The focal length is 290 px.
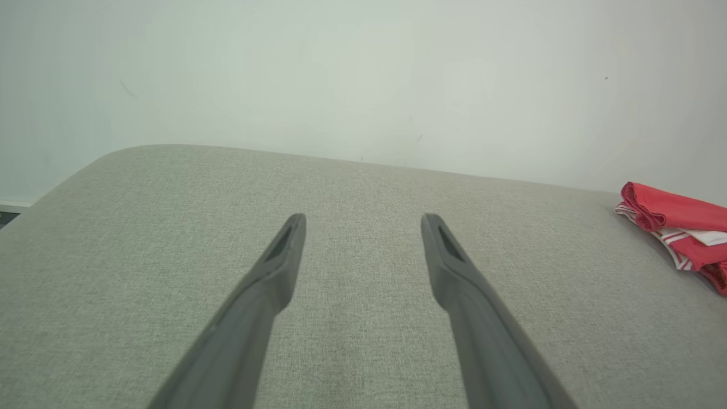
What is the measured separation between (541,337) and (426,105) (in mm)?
475

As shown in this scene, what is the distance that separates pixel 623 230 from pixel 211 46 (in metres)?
0.711

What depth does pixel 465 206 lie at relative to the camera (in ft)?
1.224

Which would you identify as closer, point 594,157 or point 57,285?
point 57,285

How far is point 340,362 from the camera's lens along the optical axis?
7.51 inches

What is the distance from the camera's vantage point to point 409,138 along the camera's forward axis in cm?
62.8

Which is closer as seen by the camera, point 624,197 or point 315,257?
point 315,257

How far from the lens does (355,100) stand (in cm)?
57.0

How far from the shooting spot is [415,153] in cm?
64.9

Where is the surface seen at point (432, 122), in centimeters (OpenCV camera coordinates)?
(14.6, -17.4, 61.4)

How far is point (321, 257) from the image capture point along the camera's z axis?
0.840 feet

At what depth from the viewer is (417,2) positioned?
48.9 centimetres

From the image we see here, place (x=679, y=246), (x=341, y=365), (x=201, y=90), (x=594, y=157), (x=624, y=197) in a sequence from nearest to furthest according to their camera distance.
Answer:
(x=341, y=365) < (x=679, y=246) < (x=624, y=197) < (x=201, y=90) < (x=594, y=157)

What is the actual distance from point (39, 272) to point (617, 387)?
0.446 meters

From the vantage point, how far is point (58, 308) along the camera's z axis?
0.619 feet

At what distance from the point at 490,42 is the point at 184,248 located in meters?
0.603

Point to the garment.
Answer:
(686, 227)

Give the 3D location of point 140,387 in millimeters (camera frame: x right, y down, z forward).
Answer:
(-128, 105, 162)
